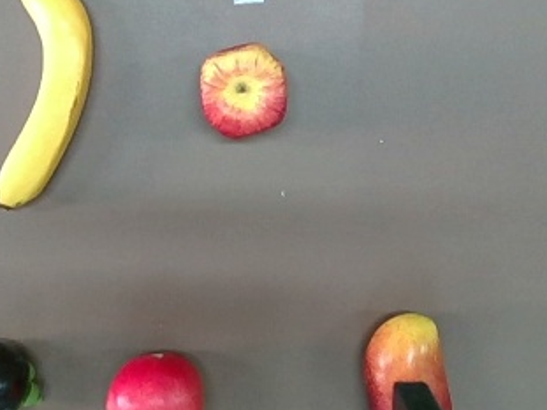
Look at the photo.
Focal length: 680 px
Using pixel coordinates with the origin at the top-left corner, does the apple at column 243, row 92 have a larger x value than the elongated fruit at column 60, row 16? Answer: Yes.
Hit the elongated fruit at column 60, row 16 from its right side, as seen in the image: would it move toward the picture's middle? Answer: No.
